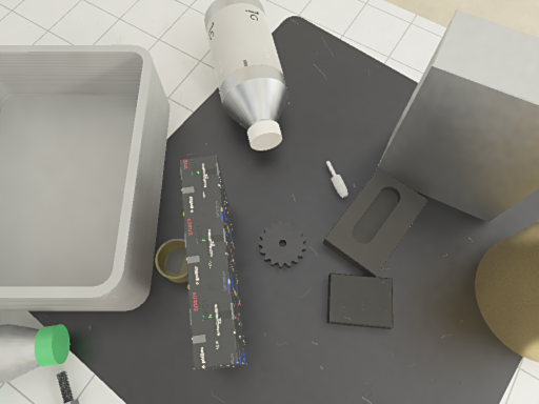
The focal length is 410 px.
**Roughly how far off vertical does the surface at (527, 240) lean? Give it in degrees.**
around 0 degrees

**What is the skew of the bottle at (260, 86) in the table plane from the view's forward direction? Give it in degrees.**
around 12 degrees

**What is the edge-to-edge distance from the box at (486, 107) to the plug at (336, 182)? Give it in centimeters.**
around 3.4 centimeters

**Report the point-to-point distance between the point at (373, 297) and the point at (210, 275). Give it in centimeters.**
around 15.2 centimeters

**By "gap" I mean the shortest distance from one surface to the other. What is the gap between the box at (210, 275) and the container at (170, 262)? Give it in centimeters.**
around 0.4 centimeters

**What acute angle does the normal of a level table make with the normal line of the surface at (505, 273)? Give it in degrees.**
around 90 degrees

